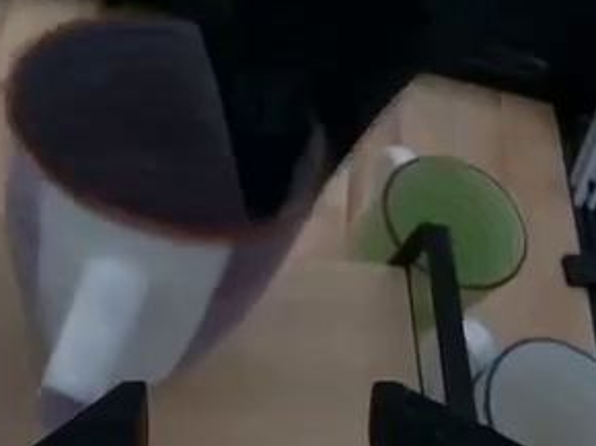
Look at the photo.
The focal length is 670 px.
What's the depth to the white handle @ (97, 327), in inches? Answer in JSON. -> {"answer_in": 6}
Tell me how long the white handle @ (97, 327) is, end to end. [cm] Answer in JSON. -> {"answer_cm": 3}
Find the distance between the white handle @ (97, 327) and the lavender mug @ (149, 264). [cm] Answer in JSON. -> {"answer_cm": 2}
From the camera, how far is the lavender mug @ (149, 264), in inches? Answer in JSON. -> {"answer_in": 6}
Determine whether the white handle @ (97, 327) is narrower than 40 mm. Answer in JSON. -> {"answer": true}
